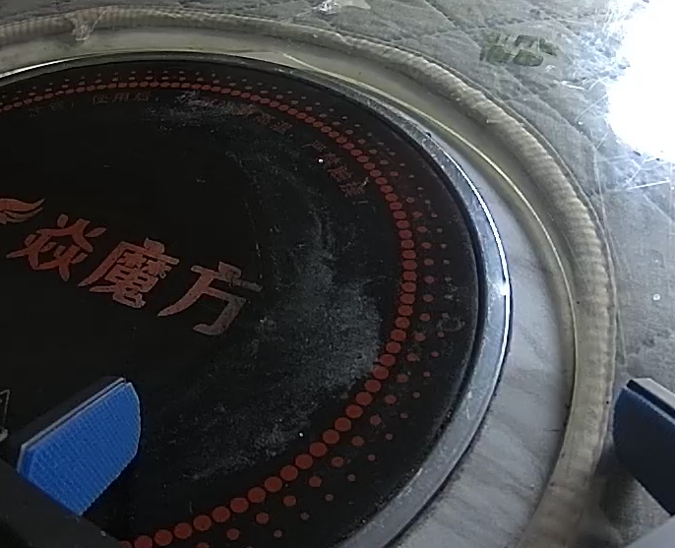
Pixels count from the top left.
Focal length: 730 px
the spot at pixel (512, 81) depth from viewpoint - 26.6 cm.
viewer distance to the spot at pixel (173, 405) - 15.9 cm.
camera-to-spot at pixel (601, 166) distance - 22.4 cm.
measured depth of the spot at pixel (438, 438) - 15.3 cm.
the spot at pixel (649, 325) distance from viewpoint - 17.4 cm.
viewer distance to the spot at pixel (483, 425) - 15.5 cm.
